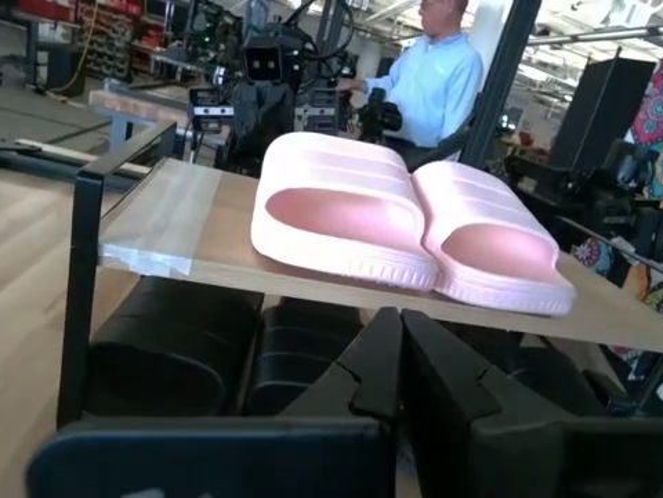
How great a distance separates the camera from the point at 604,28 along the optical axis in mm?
4120

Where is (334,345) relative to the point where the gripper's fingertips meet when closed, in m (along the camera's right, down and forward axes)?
(-0.016, 0.053, 0.234)

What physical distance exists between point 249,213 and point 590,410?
37.7 centimetres

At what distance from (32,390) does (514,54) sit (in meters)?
0.713

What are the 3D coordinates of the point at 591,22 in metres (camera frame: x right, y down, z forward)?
(2.540, -2.208, 4.160)

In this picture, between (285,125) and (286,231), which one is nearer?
(286,231)

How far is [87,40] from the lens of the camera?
515.5 centimetres

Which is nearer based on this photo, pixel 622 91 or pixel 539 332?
pixel 539 332

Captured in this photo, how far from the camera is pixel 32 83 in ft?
17.332

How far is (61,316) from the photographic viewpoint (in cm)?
41.0

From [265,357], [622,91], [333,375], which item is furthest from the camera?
[622,91]

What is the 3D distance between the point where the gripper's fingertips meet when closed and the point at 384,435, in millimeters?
75

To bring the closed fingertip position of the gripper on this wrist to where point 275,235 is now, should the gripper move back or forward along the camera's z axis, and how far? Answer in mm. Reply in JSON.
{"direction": "forward", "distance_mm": 130}

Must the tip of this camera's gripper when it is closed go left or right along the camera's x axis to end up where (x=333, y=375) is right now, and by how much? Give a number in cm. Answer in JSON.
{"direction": "left", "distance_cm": 1.8}

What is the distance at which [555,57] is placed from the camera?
4.266m

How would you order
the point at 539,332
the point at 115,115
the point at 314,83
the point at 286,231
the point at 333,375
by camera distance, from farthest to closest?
the point at 115,115 → the point at 314,83 → the point at 539,332 → the point at 286,231 → the point at 333,375

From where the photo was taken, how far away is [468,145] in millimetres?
736

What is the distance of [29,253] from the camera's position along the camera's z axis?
0.497 meters

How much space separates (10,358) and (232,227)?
0.687 feet

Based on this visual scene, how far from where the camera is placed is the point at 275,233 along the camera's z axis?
23.8 cm

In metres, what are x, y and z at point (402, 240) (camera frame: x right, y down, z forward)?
(0.042, -0.005, 0.258)

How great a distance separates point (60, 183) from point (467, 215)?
67.3cm

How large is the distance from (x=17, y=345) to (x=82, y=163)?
49.5 centimetres

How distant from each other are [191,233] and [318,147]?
99 mm

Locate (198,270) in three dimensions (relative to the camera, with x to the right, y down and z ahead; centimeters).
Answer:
(-6.8, 1.1, 23.5)

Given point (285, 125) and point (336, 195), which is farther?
point (285, 125)

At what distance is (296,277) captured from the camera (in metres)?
0.241
